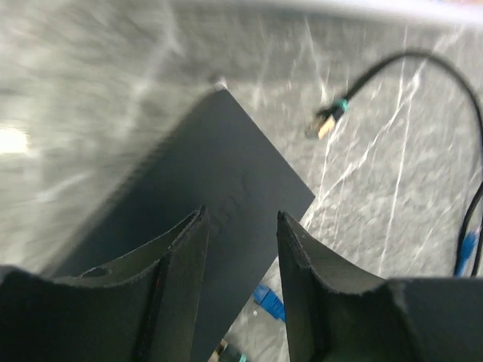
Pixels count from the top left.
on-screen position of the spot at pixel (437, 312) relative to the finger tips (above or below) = Below
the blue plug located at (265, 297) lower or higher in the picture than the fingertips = Lower
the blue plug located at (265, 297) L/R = Right
